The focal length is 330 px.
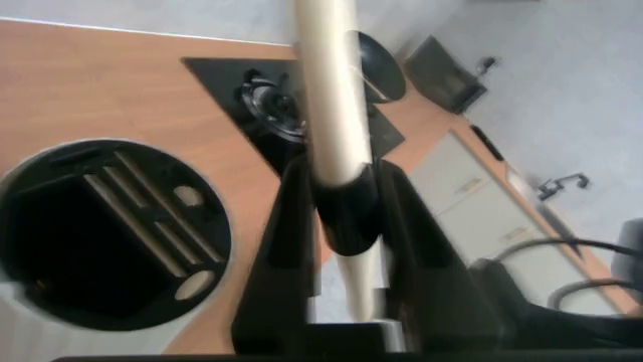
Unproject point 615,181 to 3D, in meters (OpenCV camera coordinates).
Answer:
(1.426, -0.024, 1.574)

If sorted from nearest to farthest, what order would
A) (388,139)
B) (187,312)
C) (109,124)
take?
(187,312) → (109,124) → (388,139)

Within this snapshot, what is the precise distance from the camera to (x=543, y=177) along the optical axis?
1713 millimetres

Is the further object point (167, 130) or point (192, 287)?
point (167, 130)

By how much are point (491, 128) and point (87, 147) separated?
191.5 centimetres

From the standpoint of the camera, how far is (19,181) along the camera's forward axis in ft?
0.59

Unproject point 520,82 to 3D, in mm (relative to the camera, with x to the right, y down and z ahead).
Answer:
(1014, -519, 1647)

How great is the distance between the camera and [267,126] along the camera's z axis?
26.99 inches

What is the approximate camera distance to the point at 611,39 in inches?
56.61

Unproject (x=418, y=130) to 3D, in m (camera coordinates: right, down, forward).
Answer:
(0.368, -0.208, 1.224)

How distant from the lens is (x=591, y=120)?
155.1cm

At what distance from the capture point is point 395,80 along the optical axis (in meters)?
0.99

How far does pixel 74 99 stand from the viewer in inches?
18.40

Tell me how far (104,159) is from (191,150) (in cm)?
32.8

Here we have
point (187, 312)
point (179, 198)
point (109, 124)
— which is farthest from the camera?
point (109, 124)

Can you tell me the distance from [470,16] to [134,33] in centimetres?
164.5

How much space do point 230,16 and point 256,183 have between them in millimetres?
391

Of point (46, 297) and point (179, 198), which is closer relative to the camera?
point (46, 297)

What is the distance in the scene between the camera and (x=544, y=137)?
1666mm

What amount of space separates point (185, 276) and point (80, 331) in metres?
0.06

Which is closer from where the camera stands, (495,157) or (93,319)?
(93,319)

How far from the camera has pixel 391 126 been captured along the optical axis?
1056 mm

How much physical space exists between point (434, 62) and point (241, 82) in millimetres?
1136
